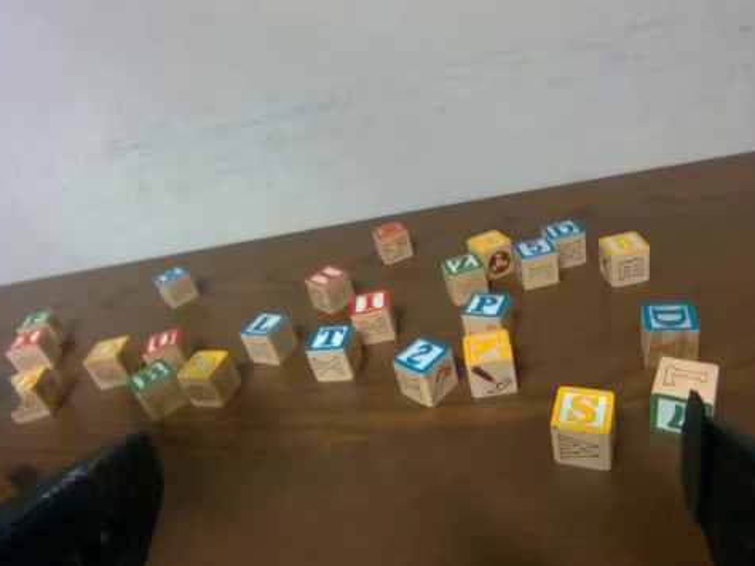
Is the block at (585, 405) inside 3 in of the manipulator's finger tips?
no
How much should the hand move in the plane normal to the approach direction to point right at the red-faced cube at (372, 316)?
It's 1.4 in to the left and 4.6 in down.
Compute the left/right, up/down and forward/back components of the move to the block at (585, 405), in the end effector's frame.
In the end effector's own frame, reaching the block at (585, 405) takes a move of 3.5 in to the right, 4.0 in down and 6.0 in forward.
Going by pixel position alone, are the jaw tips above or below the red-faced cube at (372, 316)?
The jaw tips appear below the red-faced cube at (372, 316) in the image.
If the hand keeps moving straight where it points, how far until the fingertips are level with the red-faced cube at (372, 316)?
That'd be 11.1 in.
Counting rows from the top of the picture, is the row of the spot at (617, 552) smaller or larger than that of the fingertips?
The row number is larger for the spot at (617, 552).
